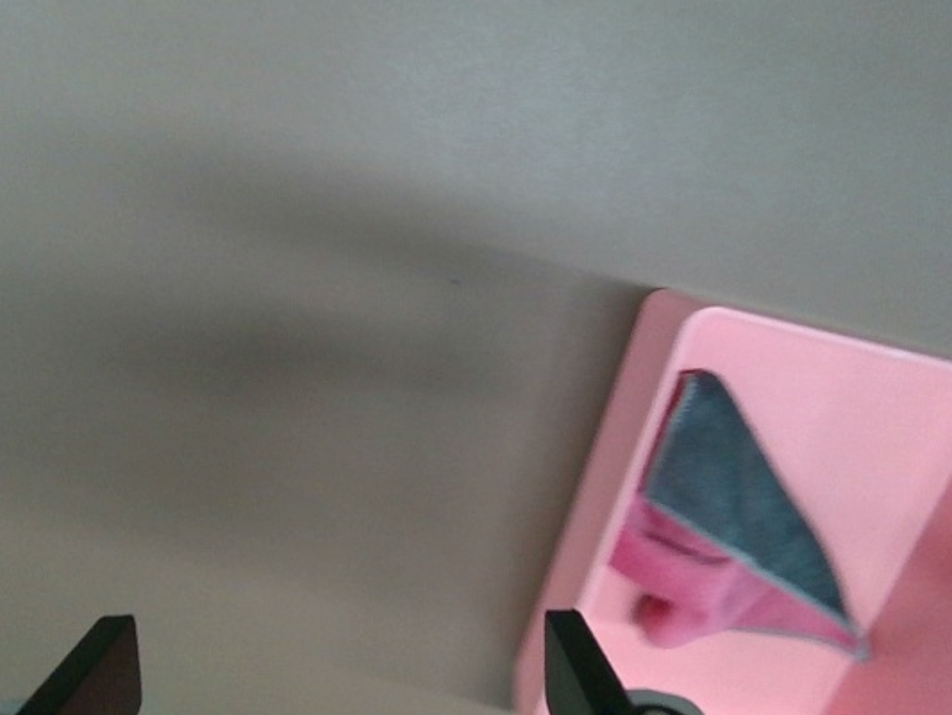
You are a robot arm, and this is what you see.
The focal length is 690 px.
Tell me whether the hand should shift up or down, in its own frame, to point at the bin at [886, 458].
It's down.
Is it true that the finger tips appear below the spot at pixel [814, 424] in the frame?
Yes.
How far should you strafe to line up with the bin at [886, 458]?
Close to 33.6 centimetres right.
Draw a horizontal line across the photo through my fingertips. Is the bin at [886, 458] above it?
Yes.
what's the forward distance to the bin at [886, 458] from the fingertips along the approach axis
Something like 27.7 centimetres.
